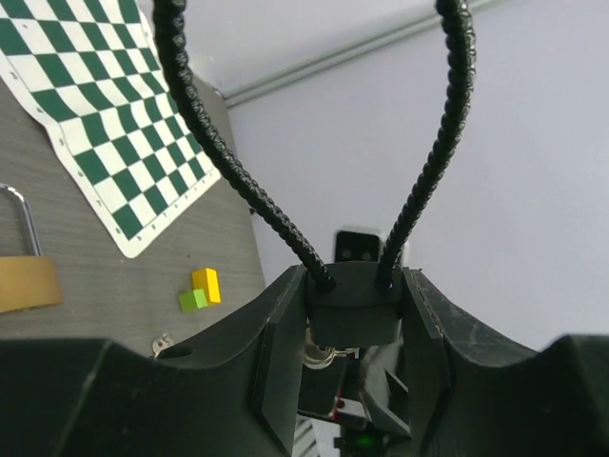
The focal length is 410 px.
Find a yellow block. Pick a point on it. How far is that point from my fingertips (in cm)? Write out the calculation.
Where the fingertips would meet: pixel (350, 280), depth ≈ 14.9 cm
Yellow block: pixel (204, 276), depth ≈ 59.3 cm
Forward = object depth - fingertip depth = 59.3 - 14.9 = 44.4 cm
Right of the fingertips ≈ -22.2 cm
Down from the fingertips ≈ 5.0 cm
Total distance = √(forward² + right² + down²) = √(44.4² + (-22.2)² + 5.0²) = 49.9 cm
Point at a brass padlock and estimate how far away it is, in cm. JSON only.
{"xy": [16, 276], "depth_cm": 33.8}
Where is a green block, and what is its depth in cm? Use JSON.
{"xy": [192, 299], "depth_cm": 55.3}
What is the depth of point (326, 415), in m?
0.267
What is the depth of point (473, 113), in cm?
85.0
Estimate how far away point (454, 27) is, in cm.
7.8
